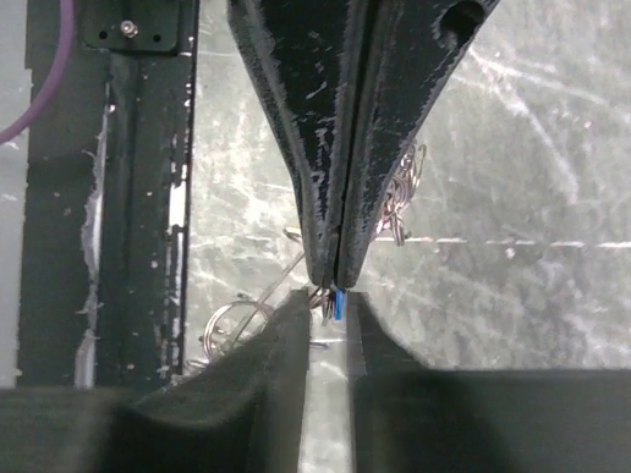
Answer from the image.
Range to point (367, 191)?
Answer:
4.5 in.
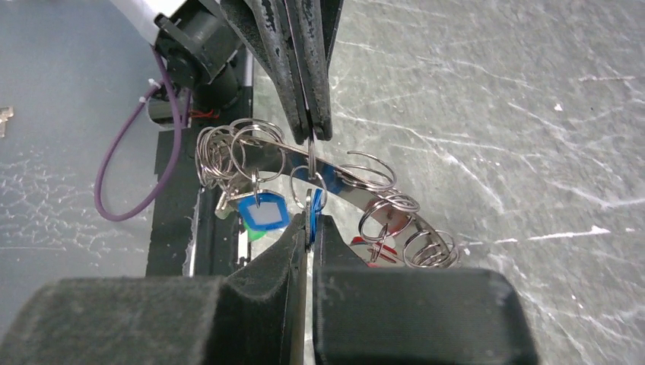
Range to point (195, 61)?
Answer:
13.8 in.
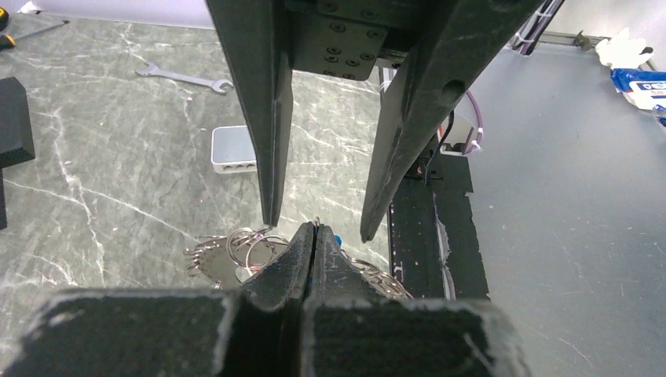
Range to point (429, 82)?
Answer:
4.3 in.
